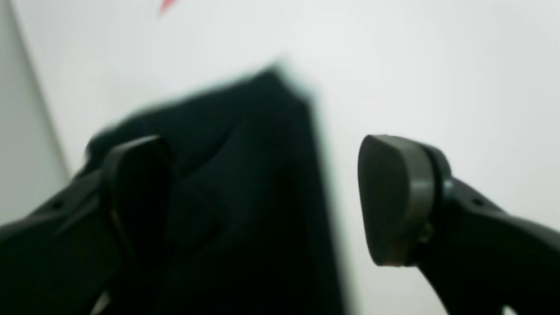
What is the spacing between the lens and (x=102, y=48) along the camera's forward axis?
0.23 m

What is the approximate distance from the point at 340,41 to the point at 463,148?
0.248ft

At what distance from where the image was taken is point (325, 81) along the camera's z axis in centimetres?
15.9

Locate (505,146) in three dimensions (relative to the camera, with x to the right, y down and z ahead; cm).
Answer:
(9.4, -0.4, 12.9)

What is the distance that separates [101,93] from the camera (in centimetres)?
23.9

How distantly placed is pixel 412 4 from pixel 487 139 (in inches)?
2.64

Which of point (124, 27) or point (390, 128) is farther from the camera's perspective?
point (124, 27)

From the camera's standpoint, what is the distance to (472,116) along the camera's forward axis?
13.3 centimetres

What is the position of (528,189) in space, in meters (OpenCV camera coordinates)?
(0.103, 0.014, 0.127)

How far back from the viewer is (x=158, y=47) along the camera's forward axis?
205 mm

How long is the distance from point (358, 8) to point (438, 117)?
0.06 meters

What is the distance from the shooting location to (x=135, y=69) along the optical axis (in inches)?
8.58

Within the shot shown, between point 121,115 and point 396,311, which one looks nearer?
point 396,311

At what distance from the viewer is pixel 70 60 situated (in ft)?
0.81

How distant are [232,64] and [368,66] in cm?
7.8

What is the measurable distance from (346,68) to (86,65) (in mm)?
207

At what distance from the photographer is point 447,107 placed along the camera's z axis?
0.451 ft

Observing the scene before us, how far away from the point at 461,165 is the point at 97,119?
0.841ft

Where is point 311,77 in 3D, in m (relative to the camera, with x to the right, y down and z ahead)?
(0.017, -0.042, 0.162)

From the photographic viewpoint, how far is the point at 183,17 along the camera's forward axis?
0.19 m

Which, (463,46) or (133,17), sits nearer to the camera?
(463,46)
